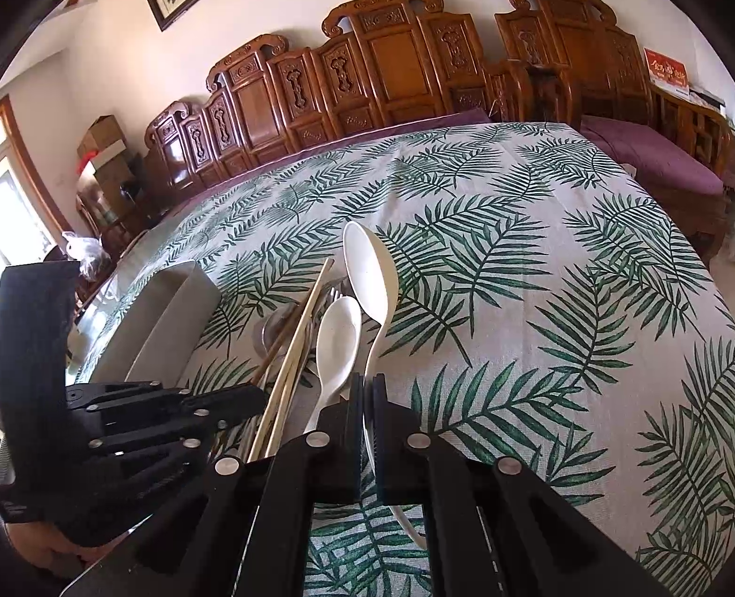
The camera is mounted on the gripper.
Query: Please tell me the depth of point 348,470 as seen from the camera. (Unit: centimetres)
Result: 7.0 centimetres
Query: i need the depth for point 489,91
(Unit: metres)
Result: 0.814 metres
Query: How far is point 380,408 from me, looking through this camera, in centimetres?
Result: 9.5 centimetres
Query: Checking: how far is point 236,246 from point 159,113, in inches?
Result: 69.5 inches
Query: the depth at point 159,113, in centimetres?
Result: 118.9 centimetres
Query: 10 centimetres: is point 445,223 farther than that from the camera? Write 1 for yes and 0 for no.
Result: 1
